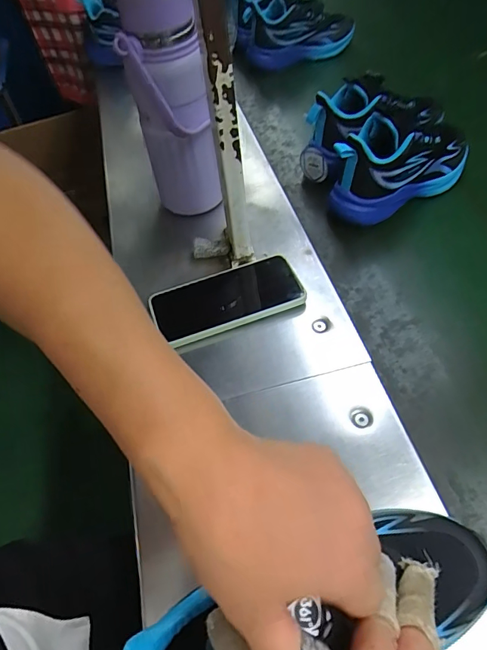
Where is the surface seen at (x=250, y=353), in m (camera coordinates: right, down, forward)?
(0.008, 0.030, 0.454)

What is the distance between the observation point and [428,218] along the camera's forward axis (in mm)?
585

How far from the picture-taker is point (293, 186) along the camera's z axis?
2.130 ft

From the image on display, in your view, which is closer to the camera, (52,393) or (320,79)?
(320,79)

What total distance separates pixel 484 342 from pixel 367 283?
13.6 cm

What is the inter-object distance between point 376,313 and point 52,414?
1.270 meters

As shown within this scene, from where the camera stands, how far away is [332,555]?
0.178 meters

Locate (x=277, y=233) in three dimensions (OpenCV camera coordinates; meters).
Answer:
(0.043, -0.116, 0.563)

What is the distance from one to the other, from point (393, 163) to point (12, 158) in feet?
1.417

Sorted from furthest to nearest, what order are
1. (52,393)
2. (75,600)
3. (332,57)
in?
(52,393) → (332,57) → (75,600)

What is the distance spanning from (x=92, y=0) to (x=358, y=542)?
45.76 inches

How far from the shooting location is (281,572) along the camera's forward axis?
0.173 metres

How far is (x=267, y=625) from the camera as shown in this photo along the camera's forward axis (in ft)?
0.594

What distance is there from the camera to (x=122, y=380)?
0.181 meters

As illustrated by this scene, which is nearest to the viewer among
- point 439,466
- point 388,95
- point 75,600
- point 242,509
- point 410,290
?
point 242,509

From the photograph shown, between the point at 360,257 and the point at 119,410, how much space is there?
0.437m

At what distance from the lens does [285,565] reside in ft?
0.569

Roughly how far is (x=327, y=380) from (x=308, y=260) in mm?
163

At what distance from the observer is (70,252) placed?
0.203 m

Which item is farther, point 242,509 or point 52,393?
point 52,393

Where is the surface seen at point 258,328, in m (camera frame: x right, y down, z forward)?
(0.016, 0.004, 0.476)

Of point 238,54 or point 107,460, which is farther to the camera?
point 107,460

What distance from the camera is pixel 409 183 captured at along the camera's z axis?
1.844 feet
